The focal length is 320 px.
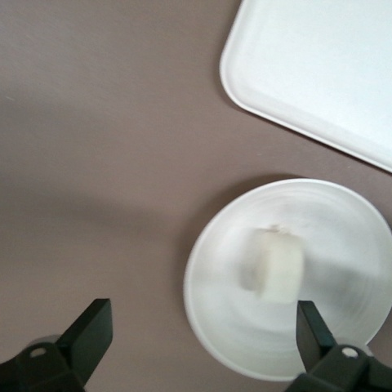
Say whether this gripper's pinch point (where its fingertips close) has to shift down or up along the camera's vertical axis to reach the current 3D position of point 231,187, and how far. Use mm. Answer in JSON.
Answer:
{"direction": "up", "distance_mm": 72}

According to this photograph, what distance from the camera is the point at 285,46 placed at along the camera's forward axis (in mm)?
257

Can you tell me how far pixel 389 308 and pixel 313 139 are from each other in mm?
179

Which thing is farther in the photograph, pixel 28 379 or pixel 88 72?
pixel 88 72

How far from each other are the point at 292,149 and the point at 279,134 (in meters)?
0.019

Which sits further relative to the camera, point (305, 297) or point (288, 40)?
point (305, 297)

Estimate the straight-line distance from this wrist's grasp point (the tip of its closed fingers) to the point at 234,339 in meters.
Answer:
0.165

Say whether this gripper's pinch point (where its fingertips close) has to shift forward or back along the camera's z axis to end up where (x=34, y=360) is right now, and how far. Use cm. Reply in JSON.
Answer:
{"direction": "back", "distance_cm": 6.0}

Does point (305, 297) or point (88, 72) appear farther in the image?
point (305, 297)

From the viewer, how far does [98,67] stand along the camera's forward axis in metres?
0.265

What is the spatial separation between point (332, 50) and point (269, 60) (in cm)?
5.4

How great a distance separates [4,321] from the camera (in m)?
0.311

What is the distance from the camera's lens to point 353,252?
29.3 cm

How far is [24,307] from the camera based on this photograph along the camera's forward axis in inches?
12.12

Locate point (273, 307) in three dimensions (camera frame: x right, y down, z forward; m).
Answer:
(0.077, 0.112, 0.309)

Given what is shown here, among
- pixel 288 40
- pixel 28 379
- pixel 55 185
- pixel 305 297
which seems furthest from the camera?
pixel 305 297

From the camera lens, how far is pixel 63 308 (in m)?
0.308

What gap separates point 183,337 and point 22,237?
0.581 feet

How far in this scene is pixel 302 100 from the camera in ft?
0.873

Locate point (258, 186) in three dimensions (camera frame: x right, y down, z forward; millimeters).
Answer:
(58, -9, 286)

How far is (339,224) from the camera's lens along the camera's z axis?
287mm

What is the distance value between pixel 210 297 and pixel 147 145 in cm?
15.1

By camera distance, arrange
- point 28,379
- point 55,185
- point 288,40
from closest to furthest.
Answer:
point 28,379 < point 288,40 < point 55,185

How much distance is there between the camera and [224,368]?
12.78 inches

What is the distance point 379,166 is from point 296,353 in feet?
0.670

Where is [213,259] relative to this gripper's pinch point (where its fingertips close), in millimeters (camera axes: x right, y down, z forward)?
(12, -5, 129)

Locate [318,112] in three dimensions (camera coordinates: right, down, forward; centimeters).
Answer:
(10.7, -7.3, 26.8)
